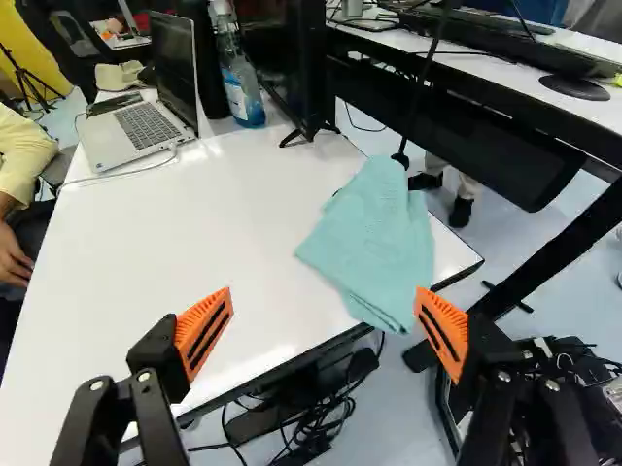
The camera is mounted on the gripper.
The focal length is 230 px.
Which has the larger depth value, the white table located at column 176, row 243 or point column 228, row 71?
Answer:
point column 228, row 71
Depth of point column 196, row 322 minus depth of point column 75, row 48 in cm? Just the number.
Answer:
-90.3
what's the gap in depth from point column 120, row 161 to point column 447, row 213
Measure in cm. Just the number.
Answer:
99.9
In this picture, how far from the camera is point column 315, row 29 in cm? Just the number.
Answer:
35.3
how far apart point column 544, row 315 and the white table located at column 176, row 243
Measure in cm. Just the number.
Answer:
148.3
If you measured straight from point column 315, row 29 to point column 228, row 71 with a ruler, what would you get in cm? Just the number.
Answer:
25.6
